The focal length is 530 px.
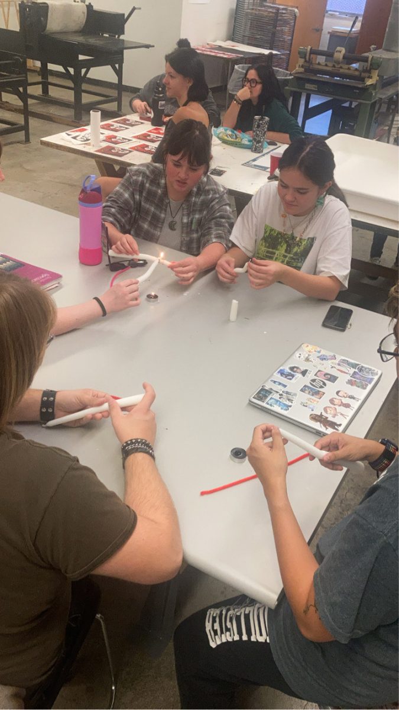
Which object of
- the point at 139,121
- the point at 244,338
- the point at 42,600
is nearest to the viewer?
the point at 42,600

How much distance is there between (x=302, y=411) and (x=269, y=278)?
0.57 metres

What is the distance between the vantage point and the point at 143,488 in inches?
39.4

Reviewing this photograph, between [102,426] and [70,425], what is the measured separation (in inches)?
2.9

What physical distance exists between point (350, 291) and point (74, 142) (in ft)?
6.23

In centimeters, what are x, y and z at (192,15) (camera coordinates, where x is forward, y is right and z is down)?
(661, -8, -424)

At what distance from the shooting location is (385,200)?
2406 mm

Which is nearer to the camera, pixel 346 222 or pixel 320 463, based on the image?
pixel 320 463

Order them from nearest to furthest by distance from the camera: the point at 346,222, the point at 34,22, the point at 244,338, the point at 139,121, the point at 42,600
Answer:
1. the point at 42,600
2. the point at 244,338
3. the point at 346,222
4. the point at 139,121
5. the point at 34,22

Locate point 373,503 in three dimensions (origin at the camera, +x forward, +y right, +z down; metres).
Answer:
(0.77, 0.25, 0.22)

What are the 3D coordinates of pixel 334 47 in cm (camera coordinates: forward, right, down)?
(769, 196, -447)

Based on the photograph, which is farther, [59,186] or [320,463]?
[59,186]

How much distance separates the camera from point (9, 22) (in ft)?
24.3

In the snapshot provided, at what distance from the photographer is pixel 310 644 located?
3.05ft

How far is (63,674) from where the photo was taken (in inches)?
43.1

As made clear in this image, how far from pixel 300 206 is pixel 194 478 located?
3.71ft

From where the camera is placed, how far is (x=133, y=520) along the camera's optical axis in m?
0.85

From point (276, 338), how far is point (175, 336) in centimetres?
30

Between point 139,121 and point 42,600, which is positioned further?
point 139,121

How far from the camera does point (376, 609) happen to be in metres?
0.75

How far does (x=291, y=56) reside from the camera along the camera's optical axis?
23.9 ft

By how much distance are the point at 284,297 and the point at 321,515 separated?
3.00 feet

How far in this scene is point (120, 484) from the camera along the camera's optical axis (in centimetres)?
107
